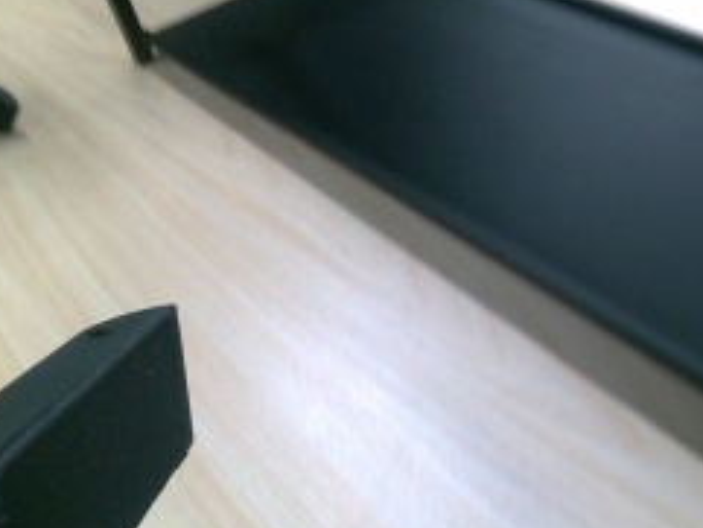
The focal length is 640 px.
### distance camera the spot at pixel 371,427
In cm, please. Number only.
22.0

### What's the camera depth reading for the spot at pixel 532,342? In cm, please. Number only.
23.6

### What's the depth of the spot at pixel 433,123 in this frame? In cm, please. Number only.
32.6

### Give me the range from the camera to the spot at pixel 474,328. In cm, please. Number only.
24.4

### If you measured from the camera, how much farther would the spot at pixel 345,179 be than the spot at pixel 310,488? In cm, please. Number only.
10.8

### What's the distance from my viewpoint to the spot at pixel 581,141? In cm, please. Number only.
30.3

